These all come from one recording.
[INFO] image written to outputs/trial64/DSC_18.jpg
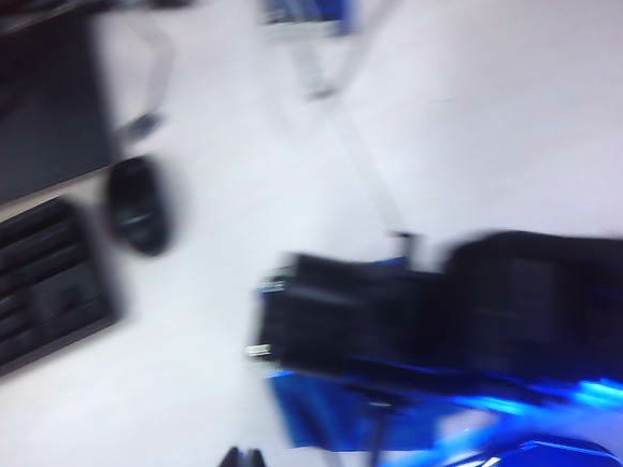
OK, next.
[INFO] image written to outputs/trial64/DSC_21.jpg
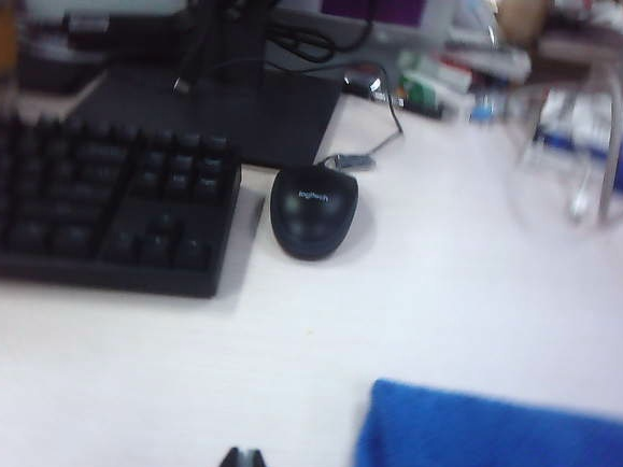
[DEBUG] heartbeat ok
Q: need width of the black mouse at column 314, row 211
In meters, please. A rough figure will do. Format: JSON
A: {"result_m": 0.06}
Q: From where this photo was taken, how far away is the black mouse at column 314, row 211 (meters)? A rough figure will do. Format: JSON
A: {"result_m": 0.32}
